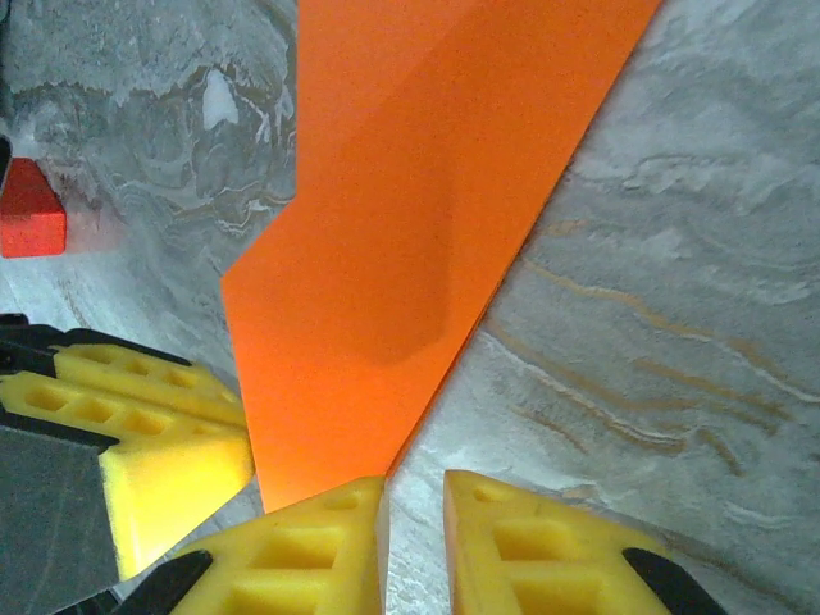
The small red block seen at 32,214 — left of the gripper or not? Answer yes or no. yes
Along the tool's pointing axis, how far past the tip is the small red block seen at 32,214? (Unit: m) about 0.196 meters
